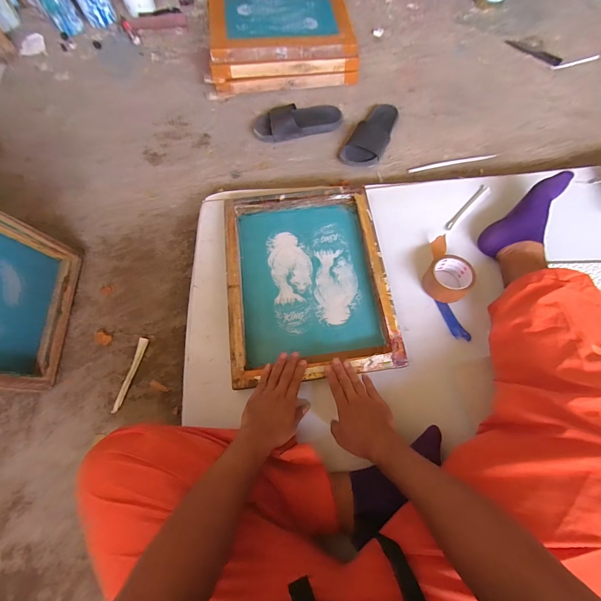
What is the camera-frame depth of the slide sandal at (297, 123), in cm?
98.7
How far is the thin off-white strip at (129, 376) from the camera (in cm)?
71.5
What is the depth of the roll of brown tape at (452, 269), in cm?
71.4
